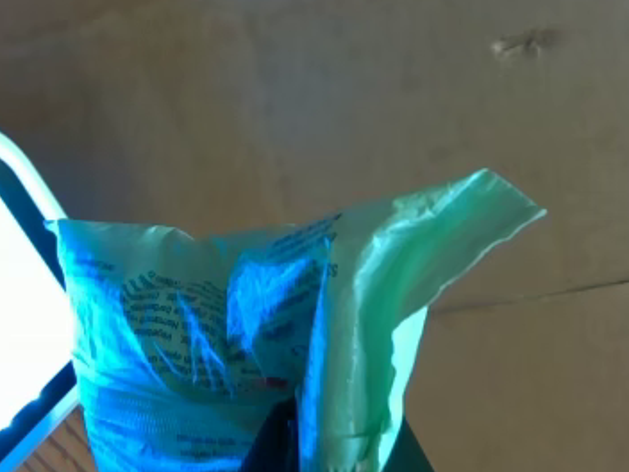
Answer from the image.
depth at the point at column 29, row 0 = 21.6 centimeters
depth at the point at column 526, row 328 = 24.8 centimeters
depth at the point at column 572, row 227 = 22.0 centimeters
depth at the point at column 233, row 22 = 20.5 centimeters
depth at the point at column 258, row 222 = 24.5 centimeters
depth at the point at column 34, row 195 = 15.1 centimeters
range to the point at column 306, row 219 = 23.9 centimeters
